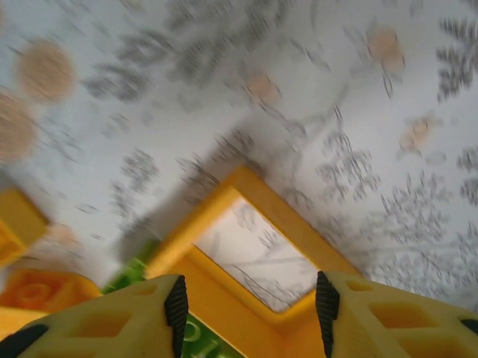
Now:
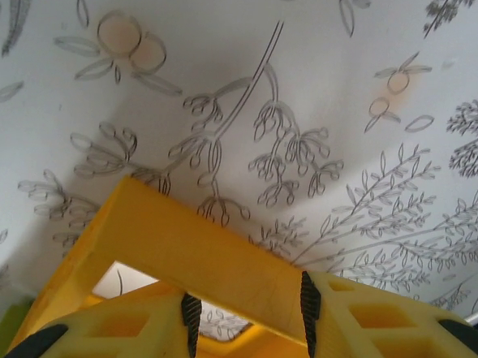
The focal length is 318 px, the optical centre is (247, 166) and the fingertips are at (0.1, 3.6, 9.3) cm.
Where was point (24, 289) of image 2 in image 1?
[156, 233]
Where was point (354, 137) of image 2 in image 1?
[388, 161]
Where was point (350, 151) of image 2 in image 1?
[385, 171]
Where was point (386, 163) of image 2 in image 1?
[411, 184]
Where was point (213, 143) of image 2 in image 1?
[297, 152]
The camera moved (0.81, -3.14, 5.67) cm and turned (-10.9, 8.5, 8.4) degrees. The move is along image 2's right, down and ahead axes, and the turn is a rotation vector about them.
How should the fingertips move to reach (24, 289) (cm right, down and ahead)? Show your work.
In image 1: (156, 233)
Lens distortion: small
Corrected for the turn = (156, 233) rotated by (10.9, -8.5, -8.4) degrees = (112, 190)
Disparity in y = 190 - 289 = -99 px
Pixels from centre = 190 - 166 = 24 px
Depth = (focal length * move down - pixels from centre * move ahead) / disparity = (318 * (-3.14) - 24 * 5.67) / (-99) = (-998.52 - 136.08) / (-99) = -1134.6 / (-99) = 11.5 cm
Right of the camera = (x - centre x) * depth / focal length = (24 - 247) * 11.5 / 318 = -8.1 cm
Down from the camera = (y - centre y) * depth / focal length = (289 - 166) * 11.5 / 318 = 4.4 cm
From the fingertips = (right, down, depth) - fingertips = (-8.1, 4.4, 11.5) - (0.1, 3.6, 9.3) = (-8.2, 0.8, 2.2) cm
Between the fingers? no
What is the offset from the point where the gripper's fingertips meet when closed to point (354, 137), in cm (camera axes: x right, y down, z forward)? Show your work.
In image 1: (388, 161)
Lens distortion: small
Corrected for the turn = (388, 161) rotated by (10.9, -8.5, -8.4) degrees = (331, 85)
Disparity in y = 85 - 137 = -52 px
Pixels from centre = 85 - 166 = -81 px
Depth = (focal length * move down - pixels from centre * move ahead) / disparity = (318 * (-3.14) - (-81) * 5.67) / (-52) = (-998.52 - (-459.27)) / (-52) = -539.25 / (-52) = 10.4 cm
Right of the camera = (x - centre x) * depth / focal length = (354 - 247) * 10.4 / 318 = 3.5 cm
Down from the camera = (y - centre y) * depth / focal length = (137 - 166) * 10.4 / 318 = -0.9 cm
From the fingertips = (right, down, depth) - fingertips = (3.5, -0.9, 10.4) - (0.1, 3.6, 9.3) = (3.4, -4.5, 1.1) cm
Between the fingers? no
